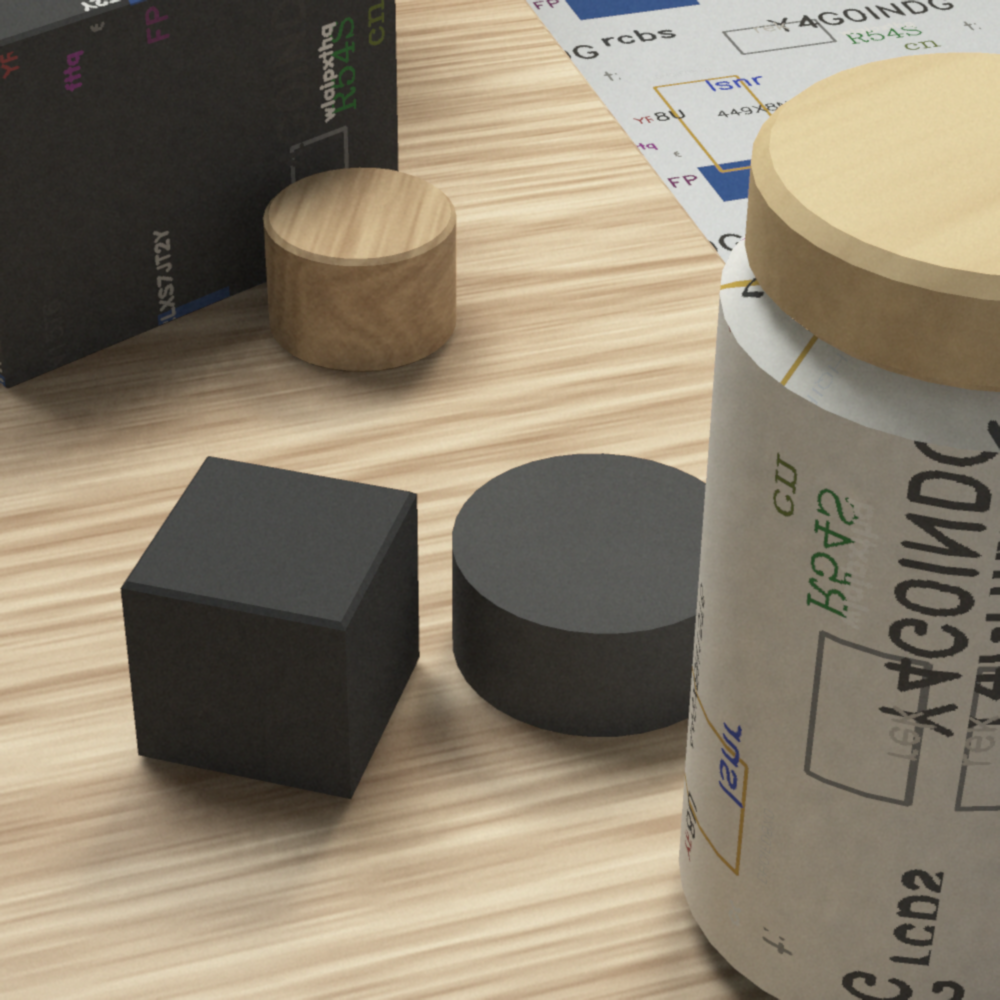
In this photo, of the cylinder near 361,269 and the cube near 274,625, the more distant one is the cylinder.
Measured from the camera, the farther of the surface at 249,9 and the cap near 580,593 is the surface at 249,9.
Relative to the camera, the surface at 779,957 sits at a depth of thirty-three centimetres.
